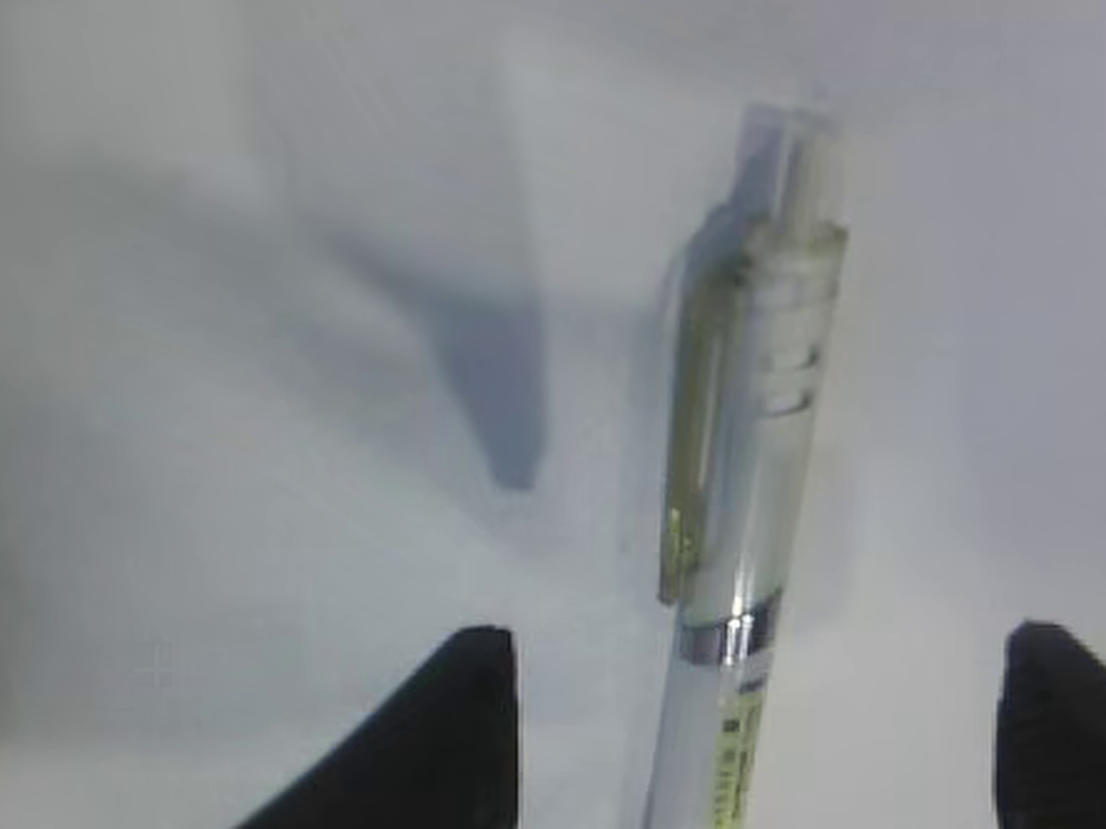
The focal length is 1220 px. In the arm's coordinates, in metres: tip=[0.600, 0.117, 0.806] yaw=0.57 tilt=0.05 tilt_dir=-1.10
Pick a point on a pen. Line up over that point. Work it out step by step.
Pen: at (753, 319)
Where the gripper would land: (758, 606)
Offset right in the picture ≈ 0.000 m
Offset up in the picture ≈ 0.035 m
Picture right, in the arm's axes = (cos(yaw), sin(yaw)) = (cos(0.57), sin(0.57)) = (0.842, 0.540)
Picture up, in the arm's axes = (-sin(yaw), cos(yaw)) = (-0.540, 0.842)
Move = offset right × picture right + offset up × picture up = 0.000 × (0.842, 0.540) + 0.035 × (-0.540, 0.842) = (-0.019, 0.029) m
New position = tip + move = (0.600, 0.117) + (-0.019, 0.029) = (0.581, 0.146) m
Length of the move = √((-0.019)² + 0.029²) = 0.035 m
Lined up before the move (within 0.02 m)? 0.035 ≥ 0.02, so no
